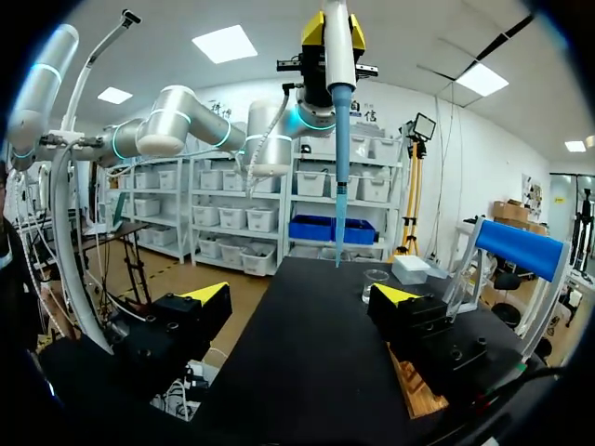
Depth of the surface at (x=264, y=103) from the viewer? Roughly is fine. 1 foot
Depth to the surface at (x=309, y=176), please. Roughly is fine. 6 feet
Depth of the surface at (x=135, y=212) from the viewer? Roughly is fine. 8 feet
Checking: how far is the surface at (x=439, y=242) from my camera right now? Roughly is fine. 8 feet
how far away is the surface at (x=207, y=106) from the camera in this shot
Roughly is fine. 8 feet
